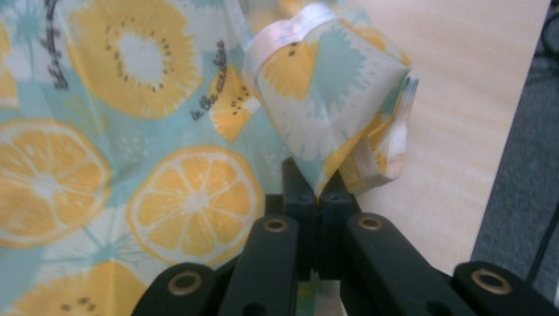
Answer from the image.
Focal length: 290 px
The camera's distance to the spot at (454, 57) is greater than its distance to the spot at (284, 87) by 76 millimeters.
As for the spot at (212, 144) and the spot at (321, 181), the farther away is the spot at (212, 144).
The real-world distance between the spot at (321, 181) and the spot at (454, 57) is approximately 138 millimeters.
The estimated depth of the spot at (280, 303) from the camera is 48 millimeters.
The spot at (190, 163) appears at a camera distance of 152 millimeters.
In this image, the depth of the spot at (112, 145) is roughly 153 millimeters.
